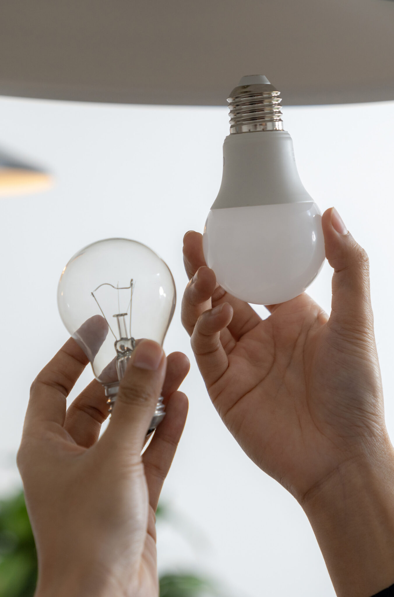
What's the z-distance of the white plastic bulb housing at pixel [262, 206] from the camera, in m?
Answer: 0.405
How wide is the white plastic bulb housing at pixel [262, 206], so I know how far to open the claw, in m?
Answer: 0.051
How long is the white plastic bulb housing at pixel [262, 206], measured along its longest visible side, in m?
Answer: 0.111
